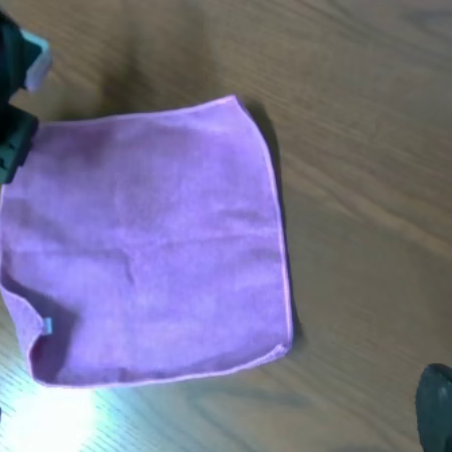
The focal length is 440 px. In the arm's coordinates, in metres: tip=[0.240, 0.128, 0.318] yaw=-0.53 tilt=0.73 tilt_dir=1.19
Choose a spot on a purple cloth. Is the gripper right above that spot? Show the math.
Purple cloth: pixel (141, 271)
Going straight down, the gripper lands at: (246, 379)
Offset right in the image ≈ -0.104 m
Offset up in the image ≈ 0.104 m
Image right, in the arm's axes = (cos(yaw), sin(yaw)) = (cos(-0.53), sin(-0.53)) = (0.863, -0.506)
Image up, in the arm's axes = (-sin(yaw), cos(yaw)) = (0.506, 0.863)
Move = offset right × image right + offset up × image up = -0.104 × (0.863, -0.506) + 0.104 × (0.506, 0.863) = (-0.037, 0.142) m
Goal = tip + move = (0.240, 0.128) + (-0.037, 0.142) = (0.203, 0.270) m
Length of the move = √((-0.037)² + 0.142²) = 0.147 m
Lined up (within 0.02 m)? 0.147 ≥ 0.02, so no
